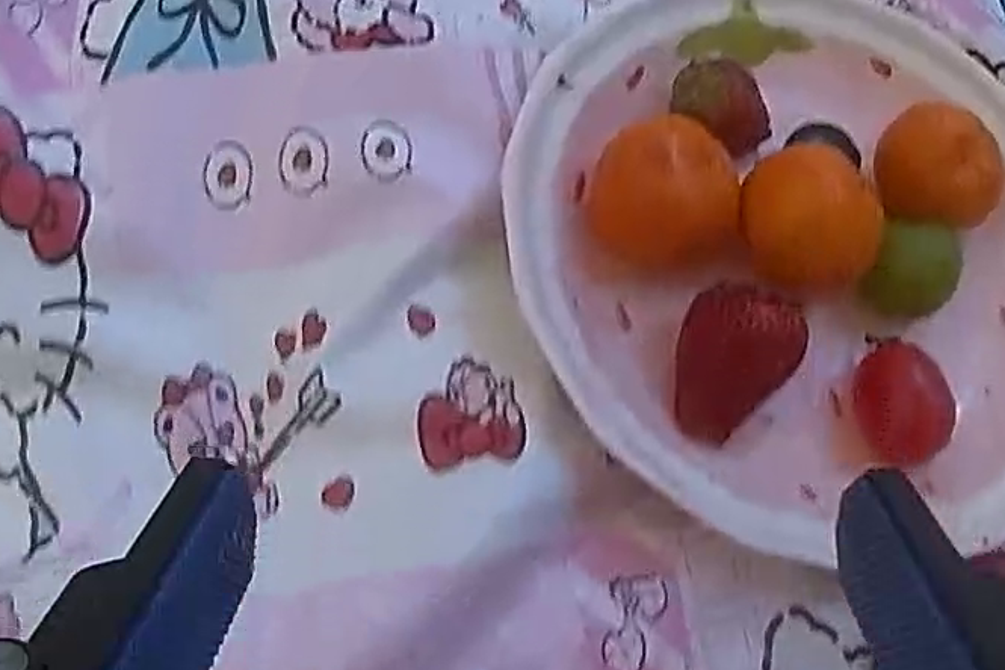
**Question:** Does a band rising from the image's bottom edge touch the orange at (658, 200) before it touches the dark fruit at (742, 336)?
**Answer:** No

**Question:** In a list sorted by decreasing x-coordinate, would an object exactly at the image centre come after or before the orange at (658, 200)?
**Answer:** After

